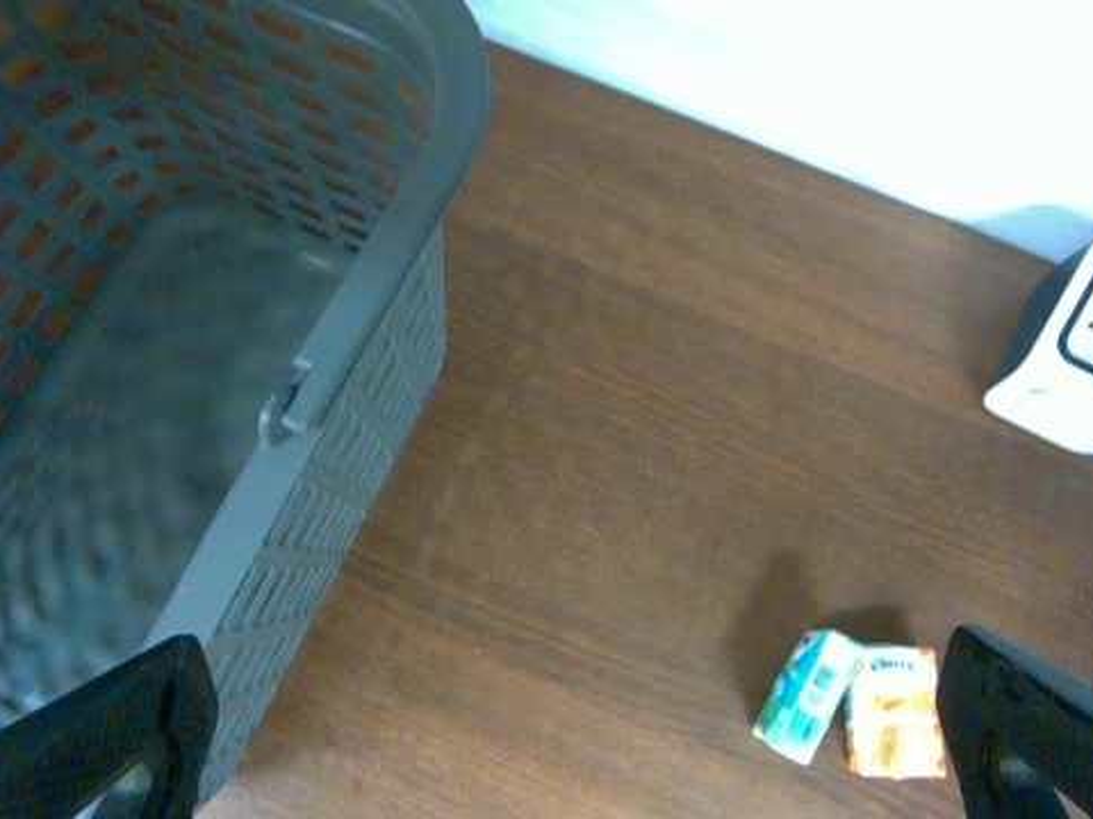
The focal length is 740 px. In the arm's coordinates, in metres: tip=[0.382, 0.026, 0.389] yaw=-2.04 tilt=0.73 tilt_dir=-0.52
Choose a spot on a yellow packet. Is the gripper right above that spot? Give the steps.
Yellow packet: at (896, 740)
Where the gripper would land: (550, 629)
Offset right in the picture ≈ 0.214 m
Offset up in the picture ≈ -0.063 m
Picture right, in the arm's axes = (cos(yaw), sin(yaw)) = (cos(-2.04), sin(-2.04)) = (-0.452, -0.892)
Picture up, in the arm's axes = (-sin(yaw), cos(yaw)) = (0.892, -0.452)
Move = offset right · picture right + offset up · picture up = 0.214 · (-0.452, -0.892) + (-0.063) · (0.892, -0.452) = (-0.153, -0.162) m
New position = tip + move = (0.382, 0.026) + (-0.153, -0.162) = (0.229, -0.136) m
Distance to move = √((-0.153)² + (-0.162)²) = 0.223 m
Lined up (within 0.02 m)? 0.223 ≥ 0.02, so no
